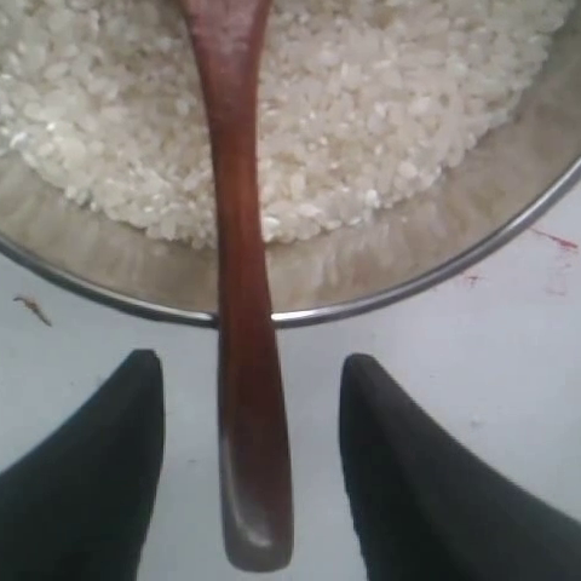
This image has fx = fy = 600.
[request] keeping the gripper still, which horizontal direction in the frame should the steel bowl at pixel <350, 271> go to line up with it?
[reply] Left
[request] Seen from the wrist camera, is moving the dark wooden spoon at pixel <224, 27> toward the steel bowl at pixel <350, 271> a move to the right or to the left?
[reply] Right
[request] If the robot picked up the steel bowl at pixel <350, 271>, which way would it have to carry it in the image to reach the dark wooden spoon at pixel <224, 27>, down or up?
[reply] Up
